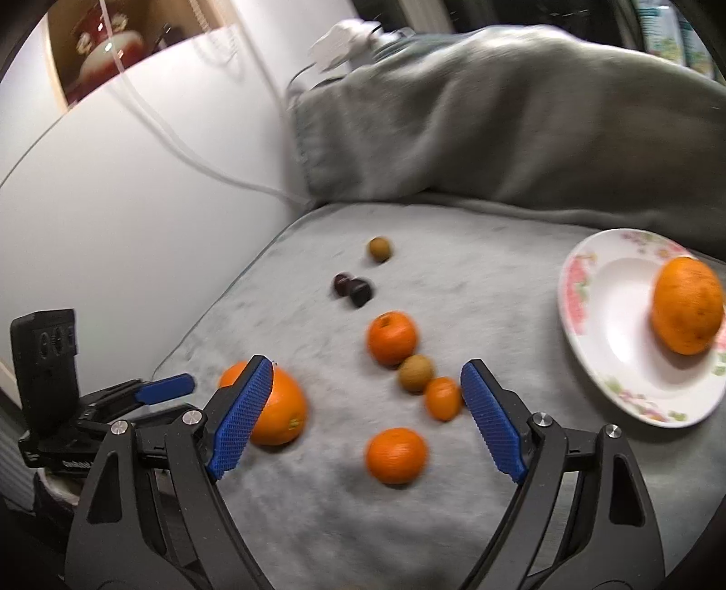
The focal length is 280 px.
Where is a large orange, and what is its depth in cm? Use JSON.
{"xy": [281, 420], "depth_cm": 17.0}
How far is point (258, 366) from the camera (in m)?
0.102
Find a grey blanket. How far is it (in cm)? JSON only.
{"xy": [530, 121], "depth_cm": 20.7}
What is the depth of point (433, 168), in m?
0.306
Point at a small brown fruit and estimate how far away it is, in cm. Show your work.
Position in the image: (417, 369)
Edge pixels: (403, 388), (427, 357)
Size in pixels = √((427 − 403)² + (388 − 357)²) = 39 px
Physical size ≈ 2.7 cm
Distance = focal length × physical size ÷ size in pixels = 280 × 2.7 ÷ 39 = 19.4 cm
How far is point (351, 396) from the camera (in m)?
0.201
